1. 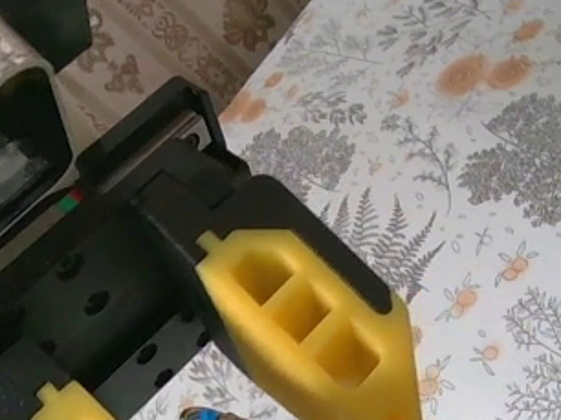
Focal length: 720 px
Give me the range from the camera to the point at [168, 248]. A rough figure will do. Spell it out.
Fifteen centimetres
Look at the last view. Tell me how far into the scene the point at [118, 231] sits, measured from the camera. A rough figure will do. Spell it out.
Fifteen centimetres
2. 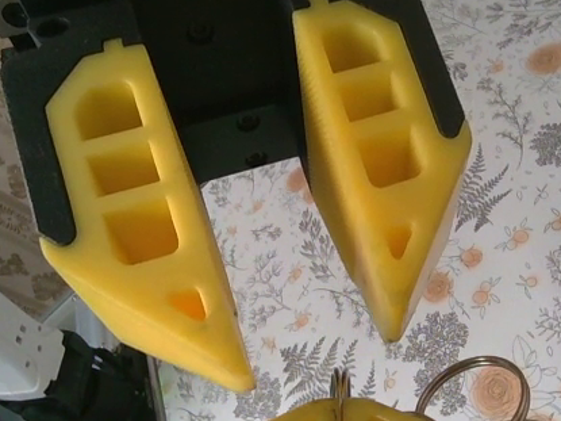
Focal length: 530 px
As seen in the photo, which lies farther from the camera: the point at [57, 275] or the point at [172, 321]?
The point at [57, 275]
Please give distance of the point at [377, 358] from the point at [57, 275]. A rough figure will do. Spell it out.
Sixty-two centimetres
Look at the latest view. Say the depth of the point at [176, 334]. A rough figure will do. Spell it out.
Nine centimetres
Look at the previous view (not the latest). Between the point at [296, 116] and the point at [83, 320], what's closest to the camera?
The point at [83, 320]
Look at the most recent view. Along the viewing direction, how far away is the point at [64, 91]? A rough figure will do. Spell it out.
Ten centimetres
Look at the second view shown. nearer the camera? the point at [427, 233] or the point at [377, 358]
The point at [427, 233]
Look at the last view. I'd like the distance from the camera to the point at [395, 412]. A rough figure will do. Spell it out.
Eight centimetres
